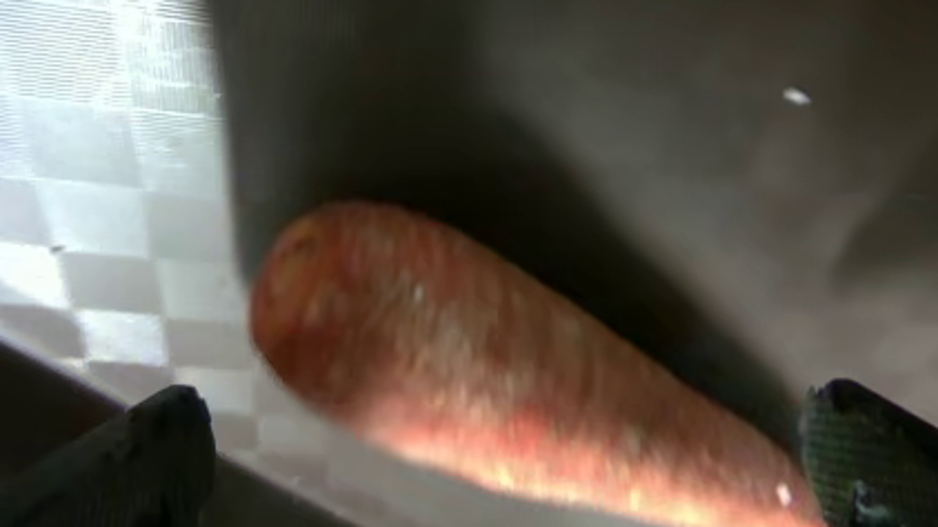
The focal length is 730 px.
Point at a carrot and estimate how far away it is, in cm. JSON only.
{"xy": [416, 339], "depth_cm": 7.7}
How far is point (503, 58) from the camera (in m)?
0.08
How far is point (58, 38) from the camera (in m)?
0.08
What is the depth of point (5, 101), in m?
0.08
